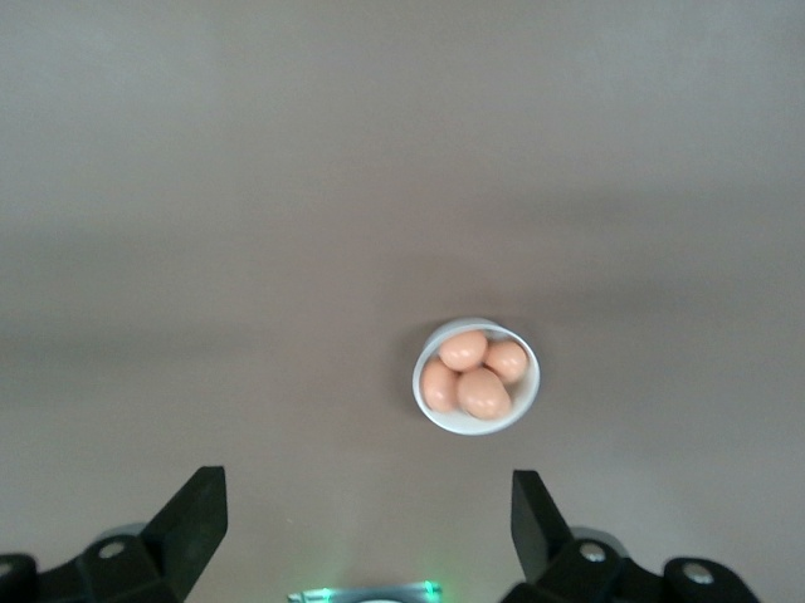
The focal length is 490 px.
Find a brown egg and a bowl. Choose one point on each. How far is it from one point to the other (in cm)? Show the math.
Brown egg: pixel (484, 398), depth ≈ 43.5 cm
Bowl: pixel (457, 421), depth ≈ 48.8 cm
Gap in the image plane ≈ 3.8 cm
Depth gap = 48.8 - 43.5 = 5.3 cm
Distance = √(gap in the image plane² + depth gap²) = √(3.8² + 5.3²) = 6.5 cm
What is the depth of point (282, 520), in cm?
57.5
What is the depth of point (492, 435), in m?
0.545
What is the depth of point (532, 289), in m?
0.483
